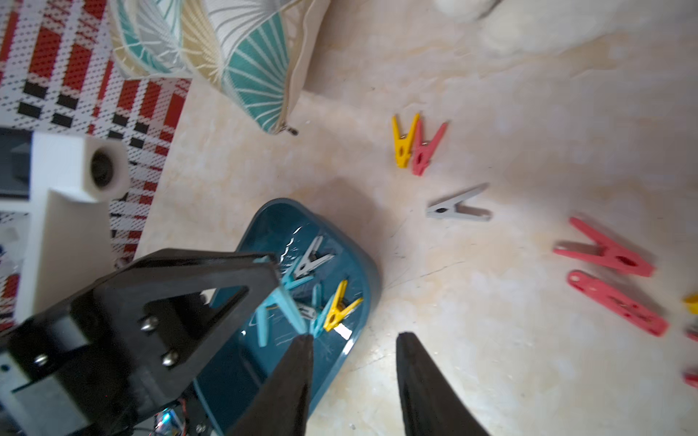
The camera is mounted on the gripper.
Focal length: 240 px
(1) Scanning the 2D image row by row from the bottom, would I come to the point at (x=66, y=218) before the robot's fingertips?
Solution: no
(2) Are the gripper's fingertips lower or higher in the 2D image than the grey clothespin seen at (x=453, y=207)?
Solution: lower
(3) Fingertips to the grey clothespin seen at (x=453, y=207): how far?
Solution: 178 mm
